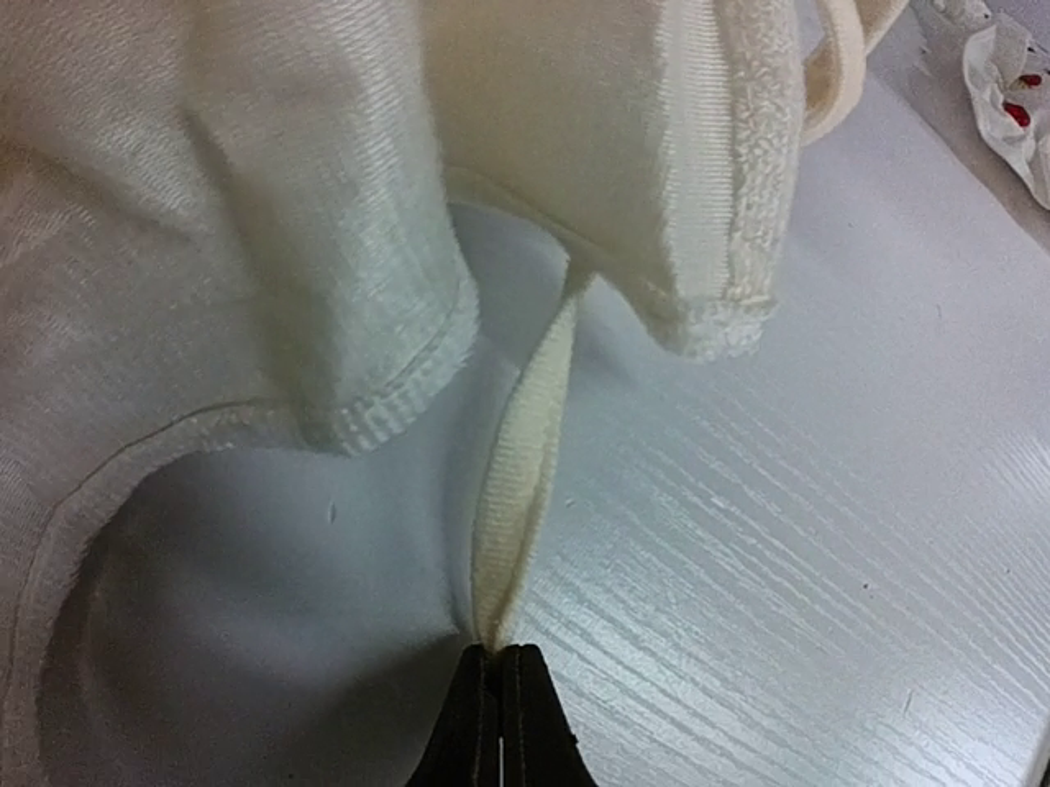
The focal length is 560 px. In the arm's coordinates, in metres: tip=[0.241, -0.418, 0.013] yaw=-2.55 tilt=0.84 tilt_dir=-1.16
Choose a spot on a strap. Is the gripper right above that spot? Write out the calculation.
Strap: pixel (515, 491)
Going straight down, the gripper lands at: (501, 668)
Error right in the image ~ 0.002 m
Error up in the image ~ 0.036 m
Image right, in the arm's axes = (cos(yaw), sin(yaw)) = (cos(-2.55), sin(-2.55)) = (-0.830, -0.558)
Image up, in the arm's axes = (-sin(yaw), cos(yaw)) = (0.558, -0.830)
Move = error right * image right + error up * image up = 0.002 * (-0.830, -0.558) + 0.036 * (0.558, -0.830) = (0.018, -0.031) m
Target = tip + move = (0.241, -0.418) + (0.018, -0.031) = (0.259, -0.449) m
Distance to move = sqrt(0.018**2 + (-0.031)**2) = 0.036 m
Lined up (within 0.02 m)? 0.036 >= 0.02, so no
